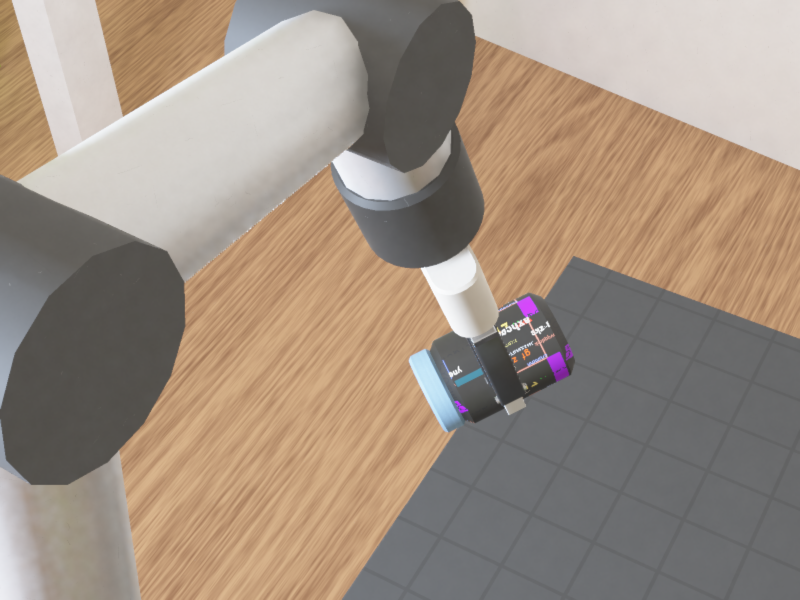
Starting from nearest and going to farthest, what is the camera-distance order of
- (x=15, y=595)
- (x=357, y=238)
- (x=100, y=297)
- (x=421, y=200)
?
(x=100, y=297) < (x=15, y=595) < (x=421, y=200) < (x=357, y=238)

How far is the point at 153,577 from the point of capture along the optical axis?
2106mm

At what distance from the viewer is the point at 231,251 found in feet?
8.66

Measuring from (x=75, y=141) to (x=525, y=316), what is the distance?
2079 millimetres

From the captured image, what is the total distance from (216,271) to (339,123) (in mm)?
2140

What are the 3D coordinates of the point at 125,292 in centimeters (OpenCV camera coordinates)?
(-7.9, -0.2, 35.7)

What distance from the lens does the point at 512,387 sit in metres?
0.73

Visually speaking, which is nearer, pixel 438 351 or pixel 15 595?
pixel 15 595

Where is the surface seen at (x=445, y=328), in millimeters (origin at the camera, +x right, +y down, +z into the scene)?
(90, 57, 2474)

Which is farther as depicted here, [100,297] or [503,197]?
[503,197]

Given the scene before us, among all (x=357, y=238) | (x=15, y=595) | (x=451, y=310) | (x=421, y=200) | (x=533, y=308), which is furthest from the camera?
(x=357, y=238)

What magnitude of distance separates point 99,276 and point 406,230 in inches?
11.26

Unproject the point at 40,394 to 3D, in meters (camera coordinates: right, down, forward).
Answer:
(-0.098, 0.026, 0.341)

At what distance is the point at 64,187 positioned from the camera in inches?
15.08

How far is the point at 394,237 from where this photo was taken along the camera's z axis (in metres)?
0.62

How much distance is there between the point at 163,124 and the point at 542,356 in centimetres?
41.4

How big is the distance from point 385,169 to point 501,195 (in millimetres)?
2179

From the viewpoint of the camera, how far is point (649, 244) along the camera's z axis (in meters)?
2.62

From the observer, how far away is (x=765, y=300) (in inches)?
98.47

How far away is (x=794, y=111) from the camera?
268.2 centimetres

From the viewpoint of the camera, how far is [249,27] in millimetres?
531

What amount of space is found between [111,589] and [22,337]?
0.15 meters
